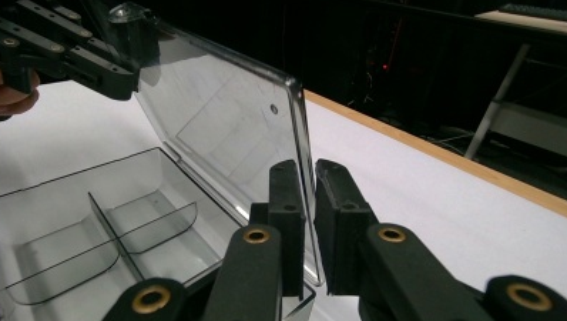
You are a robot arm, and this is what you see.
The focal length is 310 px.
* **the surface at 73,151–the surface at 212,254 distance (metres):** 0.209
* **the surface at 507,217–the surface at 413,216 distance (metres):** 0.096
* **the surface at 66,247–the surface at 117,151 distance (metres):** 0.133
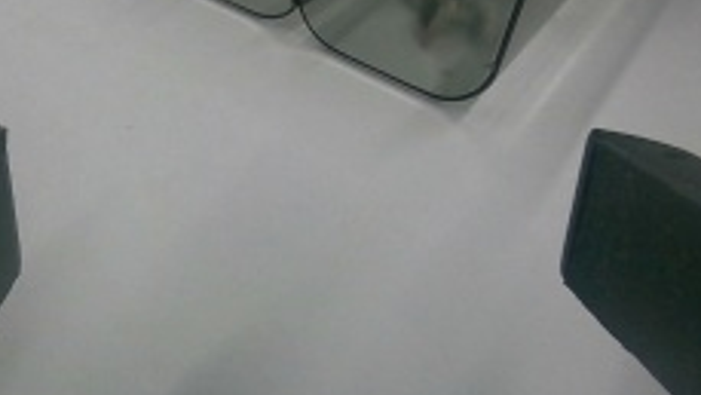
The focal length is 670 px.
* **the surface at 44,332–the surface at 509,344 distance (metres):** 0.093
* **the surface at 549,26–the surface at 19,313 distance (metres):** 0.176
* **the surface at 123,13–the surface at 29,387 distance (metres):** 0.126
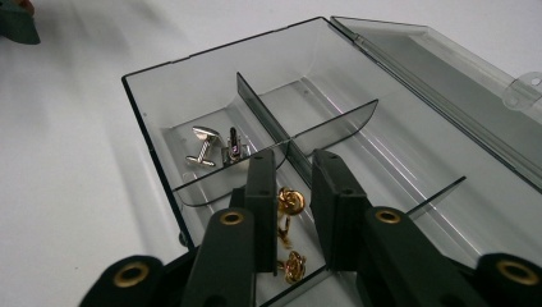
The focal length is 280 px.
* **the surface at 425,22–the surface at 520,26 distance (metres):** 0.087
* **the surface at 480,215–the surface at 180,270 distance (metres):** 0.148
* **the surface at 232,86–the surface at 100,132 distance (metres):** 0.087
